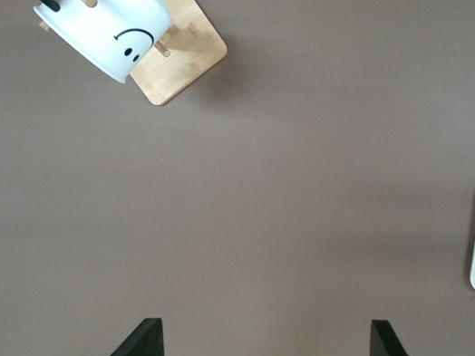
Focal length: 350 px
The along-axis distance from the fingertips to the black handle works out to sixteen centimetres.
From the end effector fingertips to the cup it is thirty-one centimetres.
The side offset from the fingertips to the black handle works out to twenty centimetres to the left.
